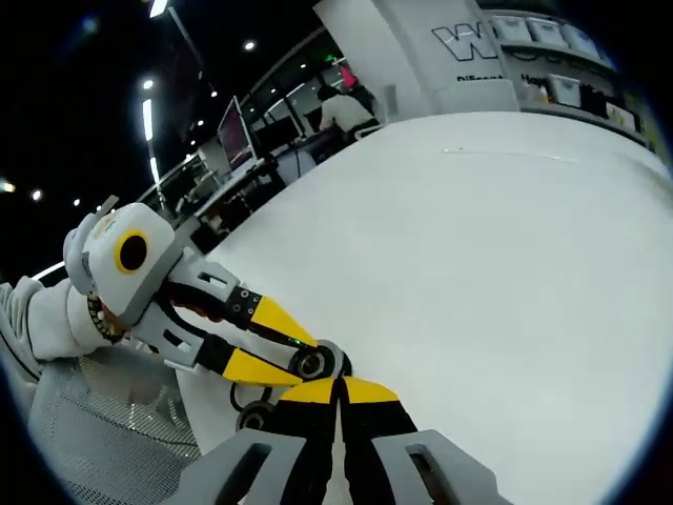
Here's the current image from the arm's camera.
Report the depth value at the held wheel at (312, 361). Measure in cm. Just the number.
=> 14
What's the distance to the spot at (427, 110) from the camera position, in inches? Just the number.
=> 58
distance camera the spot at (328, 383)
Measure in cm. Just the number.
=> 9
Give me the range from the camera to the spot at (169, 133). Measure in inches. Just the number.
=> 109
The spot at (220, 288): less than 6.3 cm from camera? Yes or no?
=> No
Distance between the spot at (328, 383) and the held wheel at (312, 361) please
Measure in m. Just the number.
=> 0.05
